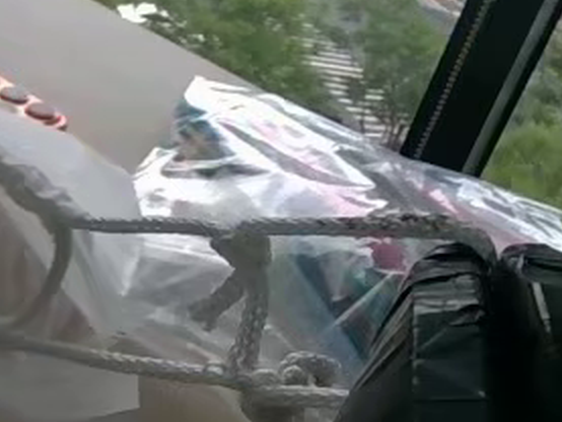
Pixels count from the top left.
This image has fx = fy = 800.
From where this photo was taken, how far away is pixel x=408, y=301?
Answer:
8.2 cm
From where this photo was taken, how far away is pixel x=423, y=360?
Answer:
6.9 cm
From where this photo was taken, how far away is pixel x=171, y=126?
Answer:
42.1 cm
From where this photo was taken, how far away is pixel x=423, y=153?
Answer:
73.8 cm
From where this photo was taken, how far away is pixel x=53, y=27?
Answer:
49.9 cm
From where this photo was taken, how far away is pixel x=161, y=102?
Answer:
45.2 cm
